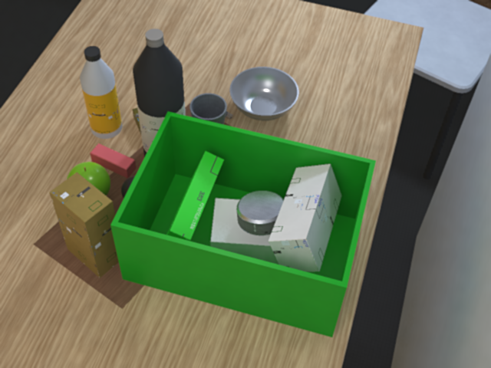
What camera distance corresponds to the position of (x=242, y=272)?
108.9 cm

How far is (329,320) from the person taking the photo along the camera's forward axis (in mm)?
1127

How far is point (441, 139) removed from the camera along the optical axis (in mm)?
2312

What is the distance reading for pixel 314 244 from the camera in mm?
1101

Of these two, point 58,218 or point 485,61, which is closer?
point 58,218

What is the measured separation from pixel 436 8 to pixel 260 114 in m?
1.209

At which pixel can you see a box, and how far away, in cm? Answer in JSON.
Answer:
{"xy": [86, 223], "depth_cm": 109.4}

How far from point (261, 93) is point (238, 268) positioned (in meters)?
0.548

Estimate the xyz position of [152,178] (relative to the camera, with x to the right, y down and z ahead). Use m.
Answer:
(-0.165, -0.010, 1.223)

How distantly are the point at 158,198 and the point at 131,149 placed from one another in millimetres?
169

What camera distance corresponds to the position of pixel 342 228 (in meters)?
1.303

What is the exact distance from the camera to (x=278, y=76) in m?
1.503

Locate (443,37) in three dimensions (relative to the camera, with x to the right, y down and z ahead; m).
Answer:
(0.644, -0.477, 2.256)

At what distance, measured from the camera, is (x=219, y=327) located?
1.175m

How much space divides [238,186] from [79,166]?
0.303m

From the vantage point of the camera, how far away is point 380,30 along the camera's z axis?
5.466 feet

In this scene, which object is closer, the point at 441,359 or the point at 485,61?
the point at 441,359

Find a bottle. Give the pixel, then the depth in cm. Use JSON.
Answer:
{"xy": [157, 86], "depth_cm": 119.6}

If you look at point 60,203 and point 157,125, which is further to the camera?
point 157,125
